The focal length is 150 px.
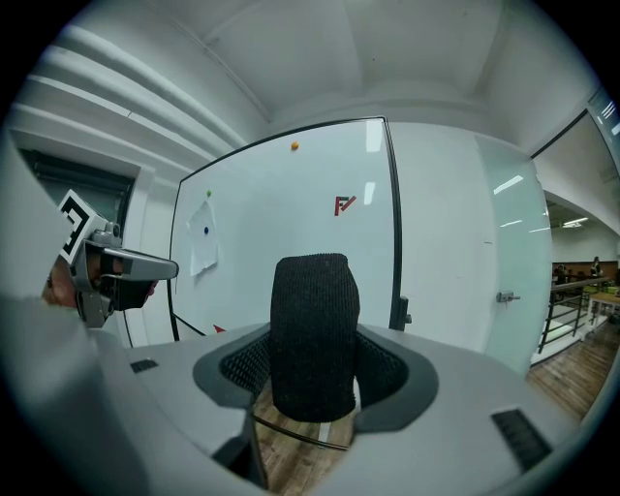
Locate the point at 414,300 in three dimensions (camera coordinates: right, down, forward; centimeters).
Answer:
(72.8, 36.6, 89.7)

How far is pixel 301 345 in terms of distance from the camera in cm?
8.3

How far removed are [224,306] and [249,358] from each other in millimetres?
584

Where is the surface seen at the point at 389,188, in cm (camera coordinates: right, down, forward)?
(21.2, -16.8, 35.7)

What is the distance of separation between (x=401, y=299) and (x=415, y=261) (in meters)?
0.78

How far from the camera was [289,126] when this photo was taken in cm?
158.1

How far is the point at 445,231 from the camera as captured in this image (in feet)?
2.82

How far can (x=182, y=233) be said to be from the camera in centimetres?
66.8

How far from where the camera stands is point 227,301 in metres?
0.52

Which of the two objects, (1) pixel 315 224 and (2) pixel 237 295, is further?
(2) pixel 237 295

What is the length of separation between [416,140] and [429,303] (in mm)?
1371

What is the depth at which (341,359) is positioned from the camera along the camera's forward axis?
0.262ft

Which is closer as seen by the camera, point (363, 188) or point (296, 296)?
point (296, 296)

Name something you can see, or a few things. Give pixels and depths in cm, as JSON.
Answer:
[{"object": "black eraser", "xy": [313, 300], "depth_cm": 9.3}]

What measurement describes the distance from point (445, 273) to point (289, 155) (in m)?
1.22

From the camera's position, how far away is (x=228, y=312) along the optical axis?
513 mm

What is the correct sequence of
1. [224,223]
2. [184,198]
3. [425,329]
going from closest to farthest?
[224,223] → [184,198] → [425,329]

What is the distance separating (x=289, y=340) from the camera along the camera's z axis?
8.5 centimetres
